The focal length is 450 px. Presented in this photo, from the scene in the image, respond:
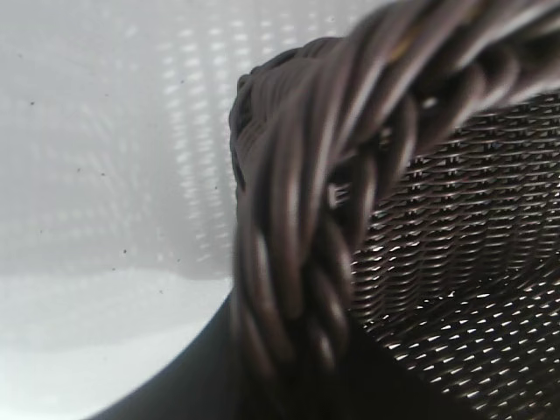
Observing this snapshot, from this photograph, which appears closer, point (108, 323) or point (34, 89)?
point (34, 89)

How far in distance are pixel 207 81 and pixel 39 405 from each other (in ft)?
0.542

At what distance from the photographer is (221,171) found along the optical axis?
0.200m

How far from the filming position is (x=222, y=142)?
19.5cm

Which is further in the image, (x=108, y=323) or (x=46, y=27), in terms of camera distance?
(x=108, y=323)

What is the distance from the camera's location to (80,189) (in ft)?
0.585

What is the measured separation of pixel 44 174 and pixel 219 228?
0.247ft

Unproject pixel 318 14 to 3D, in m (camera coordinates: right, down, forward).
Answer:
(0.014, -0.077, 0.191)

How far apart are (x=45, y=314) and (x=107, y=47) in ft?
0.372

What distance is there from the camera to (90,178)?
178 millimetres

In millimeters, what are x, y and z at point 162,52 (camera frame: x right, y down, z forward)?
(-47, -55, 172)

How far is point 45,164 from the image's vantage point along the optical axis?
6.68 inches

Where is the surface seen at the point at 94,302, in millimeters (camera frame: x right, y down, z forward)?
(-84, 46, 199)

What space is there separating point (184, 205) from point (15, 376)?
4.09 inches

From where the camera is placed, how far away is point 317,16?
191 mm

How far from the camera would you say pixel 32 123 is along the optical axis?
16.3cm

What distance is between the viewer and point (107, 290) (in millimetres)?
200

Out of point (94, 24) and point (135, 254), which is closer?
point (94, 24)

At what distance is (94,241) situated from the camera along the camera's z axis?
18.9 centimetres

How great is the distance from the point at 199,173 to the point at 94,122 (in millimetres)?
46

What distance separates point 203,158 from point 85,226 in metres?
0.055
